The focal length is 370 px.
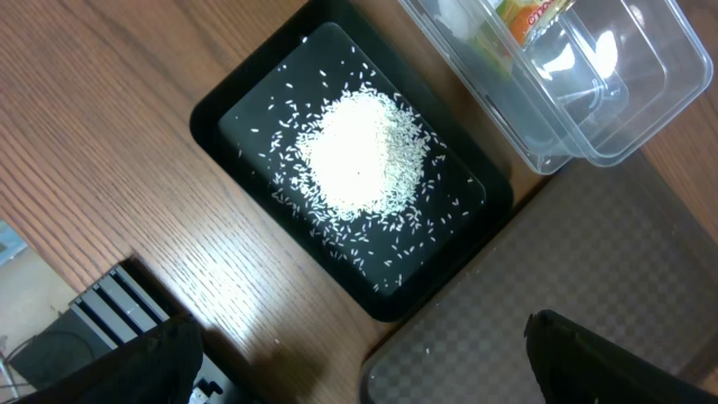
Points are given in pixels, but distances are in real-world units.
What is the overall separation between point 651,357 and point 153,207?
0.574 metres

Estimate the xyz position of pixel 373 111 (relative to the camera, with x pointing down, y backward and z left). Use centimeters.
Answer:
(-9.2, -37.2, -1.1)

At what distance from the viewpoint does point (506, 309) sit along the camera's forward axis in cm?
39.8

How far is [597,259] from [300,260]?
33.0 centimetres

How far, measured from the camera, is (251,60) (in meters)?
0.356

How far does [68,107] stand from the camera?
0.343m

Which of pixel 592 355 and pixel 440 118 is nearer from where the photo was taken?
pixel 592 355

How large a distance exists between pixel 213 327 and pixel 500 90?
0.373 meters

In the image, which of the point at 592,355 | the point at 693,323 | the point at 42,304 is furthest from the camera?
the point at 693,323

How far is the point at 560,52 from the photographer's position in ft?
1.258

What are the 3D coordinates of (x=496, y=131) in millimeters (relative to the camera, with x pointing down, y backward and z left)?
(-75, -389, -143)

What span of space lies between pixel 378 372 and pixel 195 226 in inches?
9.52

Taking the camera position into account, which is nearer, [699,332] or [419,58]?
[419,58]

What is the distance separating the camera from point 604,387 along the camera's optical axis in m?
0.068

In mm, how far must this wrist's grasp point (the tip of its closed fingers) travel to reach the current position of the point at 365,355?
317

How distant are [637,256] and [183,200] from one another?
0.498 m

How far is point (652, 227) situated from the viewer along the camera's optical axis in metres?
0.412

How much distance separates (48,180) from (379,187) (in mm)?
320

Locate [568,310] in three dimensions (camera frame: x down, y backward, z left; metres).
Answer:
(0.121, -0.406, -0.231)

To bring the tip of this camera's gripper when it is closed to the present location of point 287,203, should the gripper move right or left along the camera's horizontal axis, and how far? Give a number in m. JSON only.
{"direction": "left", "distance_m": 0.074}

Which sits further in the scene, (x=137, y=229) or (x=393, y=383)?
(x=393, y=383)

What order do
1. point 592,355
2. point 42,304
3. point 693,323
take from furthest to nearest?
point 693,323
point 42,304
point 592,355

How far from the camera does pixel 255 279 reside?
1.215 feet

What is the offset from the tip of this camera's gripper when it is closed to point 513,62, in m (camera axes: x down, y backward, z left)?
(-0.151, -0.209, -0.127)

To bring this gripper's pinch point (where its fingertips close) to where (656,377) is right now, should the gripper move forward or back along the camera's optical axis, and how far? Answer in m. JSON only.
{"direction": "back", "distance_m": 0.035}

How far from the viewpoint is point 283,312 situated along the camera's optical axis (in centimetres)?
37.5

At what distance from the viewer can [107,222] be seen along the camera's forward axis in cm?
35.3
